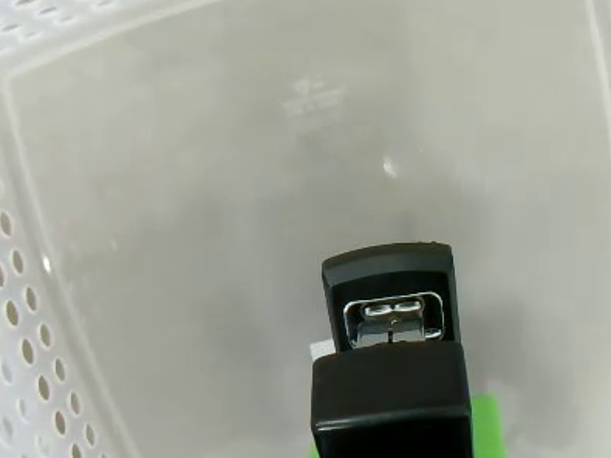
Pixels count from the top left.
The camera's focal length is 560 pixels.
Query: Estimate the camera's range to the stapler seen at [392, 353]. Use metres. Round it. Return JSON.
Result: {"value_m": 0.09}
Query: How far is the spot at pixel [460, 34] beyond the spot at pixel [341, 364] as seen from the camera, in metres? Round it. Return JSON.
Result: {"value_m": 0.06}
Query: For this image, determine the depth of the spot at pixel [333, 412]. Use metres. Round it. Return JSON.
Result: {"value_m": 0.09}
